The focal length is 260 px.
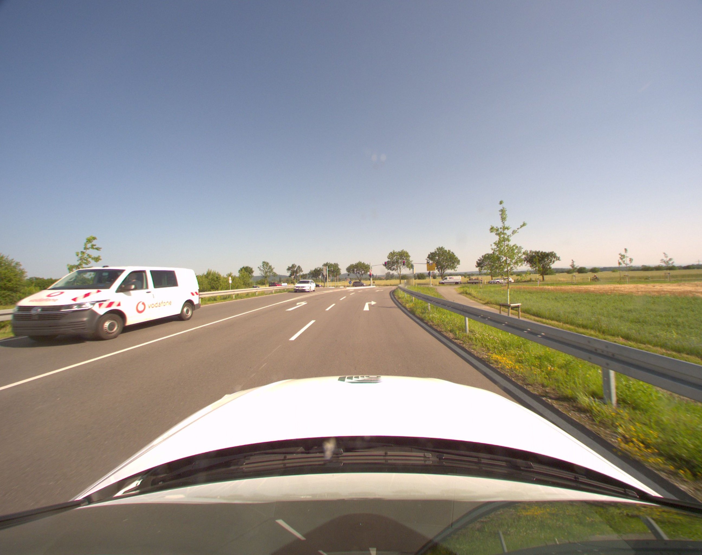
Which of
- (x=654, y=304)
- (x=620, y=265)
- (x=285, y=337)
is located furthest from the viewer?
(x=620, y=265)

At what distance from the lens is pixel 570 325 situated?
54.7ft

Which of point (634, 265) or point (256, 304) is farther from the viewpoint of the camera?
point (634, 265)

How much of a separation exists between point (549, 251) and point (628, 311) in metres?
67.8

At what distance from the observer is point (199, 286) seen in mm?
10581

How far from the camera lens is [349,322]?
8880 millimetres

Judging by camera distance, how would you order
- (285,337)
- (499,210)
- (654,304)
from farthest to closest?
(654,304), (499,210), (285,337)

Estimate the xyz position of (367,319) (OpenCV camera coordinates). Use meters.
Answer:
(0.40, 1.56, 9.47)

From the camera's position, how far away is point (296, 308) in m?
13.5

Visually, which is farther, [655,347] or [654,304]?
[654,304]

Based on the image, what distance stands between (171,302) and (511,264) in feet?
42.5

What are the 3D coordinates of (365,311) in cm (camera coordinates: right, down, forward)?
(43, 156, 1171)

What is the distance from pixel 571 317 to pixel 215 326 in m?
21.6

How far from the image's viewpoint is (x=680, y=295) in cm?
2749

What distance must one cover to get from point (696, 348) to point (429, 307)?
36.3 ft

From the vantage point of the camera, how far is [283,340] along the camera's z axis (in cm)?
642

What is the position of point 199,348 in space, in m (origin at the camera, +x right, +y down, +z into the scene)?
(-3.44, 1.57, 5.77)

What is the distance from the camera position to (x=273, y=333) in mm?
7263

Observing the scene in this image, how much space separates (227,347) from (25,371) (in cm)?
310

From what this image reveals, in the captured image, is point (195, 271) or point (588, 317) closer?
point (195, 271)

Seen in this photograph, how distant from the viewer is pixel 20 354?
5533 millimetres

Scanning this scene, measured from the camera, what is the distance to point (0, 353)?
221 inches

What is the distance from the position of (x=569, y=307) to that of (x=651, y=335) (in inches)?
386
